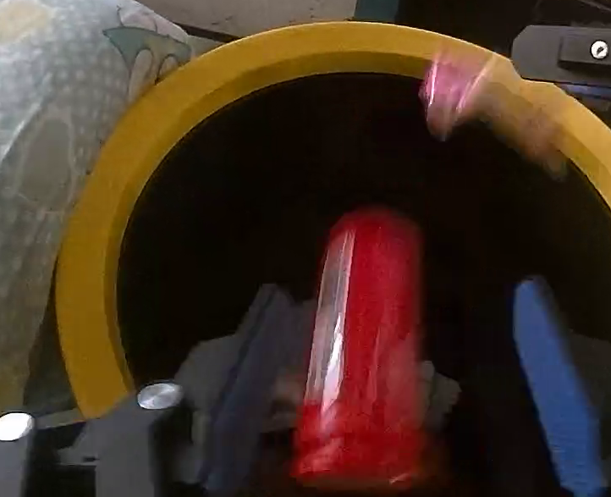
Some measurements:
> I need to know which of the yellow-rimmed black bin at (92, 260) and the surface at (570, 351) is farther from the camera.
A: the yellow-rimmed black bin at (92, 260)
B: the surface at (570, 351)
A
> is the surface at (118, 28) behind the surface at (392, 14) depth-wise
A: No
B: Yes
A
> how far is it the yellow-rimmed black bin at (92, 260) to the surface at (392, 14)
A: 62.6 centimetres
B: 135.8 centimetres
A
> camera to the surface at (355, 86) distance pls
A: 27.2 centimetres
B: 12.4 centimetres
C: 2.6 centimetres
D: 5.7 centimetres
A
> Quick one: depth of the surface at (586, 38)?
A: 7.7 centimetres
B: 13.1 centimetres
B
